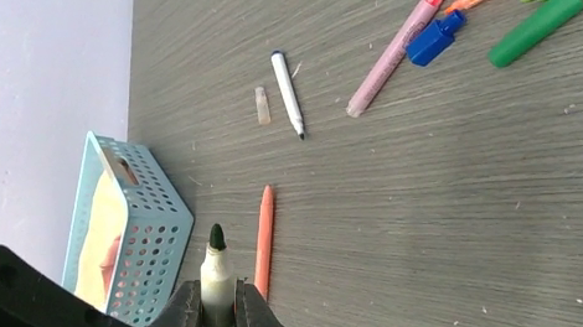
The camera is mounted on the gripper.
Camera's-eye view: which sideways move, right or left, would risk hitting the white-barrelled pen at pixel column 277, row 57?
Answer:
right
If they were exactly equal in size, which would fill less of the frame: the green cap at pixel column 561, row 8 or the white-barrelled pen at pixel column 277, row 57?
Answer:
the white-barrelled pen
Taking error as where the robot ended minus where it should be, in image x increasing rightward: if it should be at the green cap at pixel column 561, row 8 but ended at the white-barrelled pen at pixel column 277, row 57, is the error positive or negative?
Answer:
negative
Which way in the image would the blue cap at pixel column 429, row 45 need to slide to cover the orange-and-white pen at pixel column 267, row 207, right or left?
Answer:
left
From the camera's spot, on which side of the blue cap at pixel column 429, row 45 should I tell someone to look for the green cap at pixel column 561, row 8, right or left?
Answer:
right
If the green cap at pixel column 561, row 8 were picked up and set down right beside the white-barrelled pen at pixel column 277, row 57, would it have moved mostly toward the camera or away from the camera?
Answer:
away from the camera
